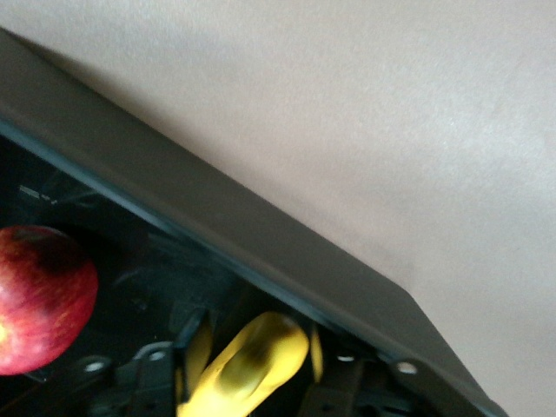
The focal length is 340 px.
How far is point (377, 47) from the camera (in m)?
0.169
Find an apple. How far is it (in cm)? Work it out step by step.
Pixel: (49, 281)
Edges: (49, 228), (49, 362)
Size in pixels = 362 - 228 = 134 px
Actual size ≈ 7.0 cm
Depth = focal length · actual size / size in pixels = 340 · 7.0 / 134 = 17.8 cm
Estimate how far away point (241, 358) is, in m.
0.166
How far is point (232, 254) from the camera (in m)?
0.104
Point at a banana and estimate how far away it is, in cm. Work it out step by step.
Pixel: (265, 355)
Edges: (221, 353), (265, 398)
Size in pixels = √((265 - 221)² + (398 - 353)²) = 63 px
Actual size ≈ 3.2 cm
Depth = focal length · actual size / size in pixels = 340 · 3.2 / 63 = 17.3 cm
